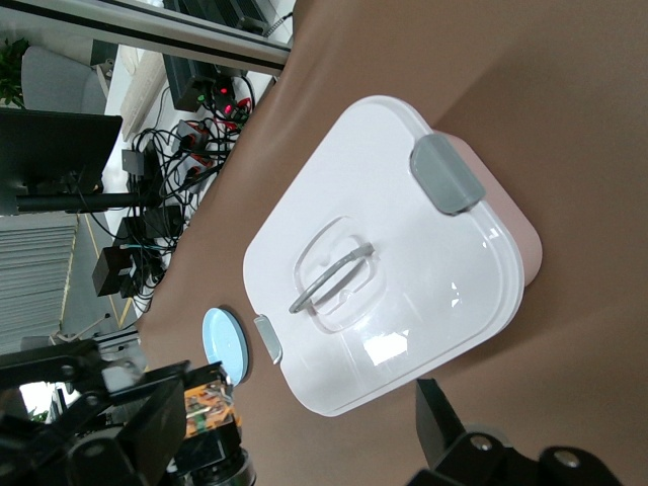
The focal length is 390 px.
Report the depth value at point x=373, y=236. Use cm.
35.8
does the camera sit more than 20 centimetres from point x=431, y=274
yes
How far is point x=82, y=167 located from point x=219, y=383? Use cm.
92.9
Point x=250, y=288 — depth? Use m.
0.518
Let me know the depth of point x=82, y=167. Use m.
0.991
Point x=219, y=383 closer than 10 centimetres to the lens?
no
